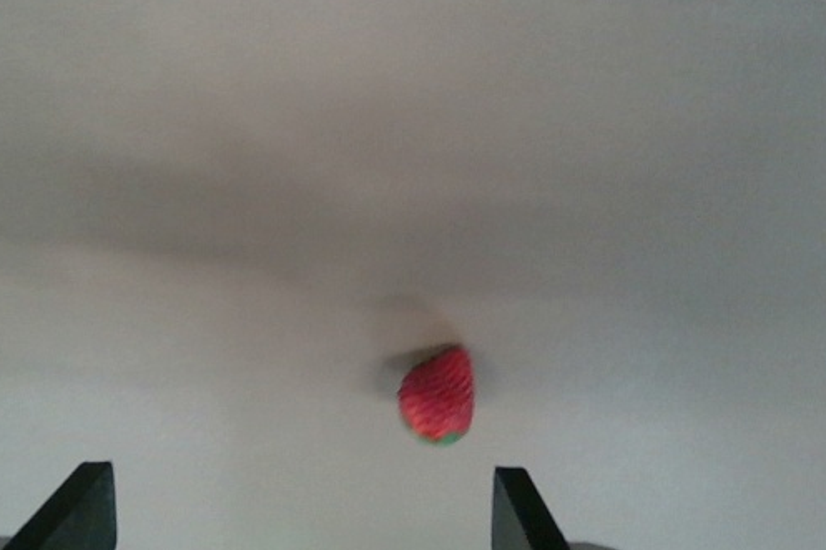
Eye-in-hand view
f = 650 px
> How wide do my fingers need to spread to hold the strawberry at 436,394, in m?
0.030 m
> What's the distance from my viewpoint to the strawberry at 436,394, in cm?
25.0 cm
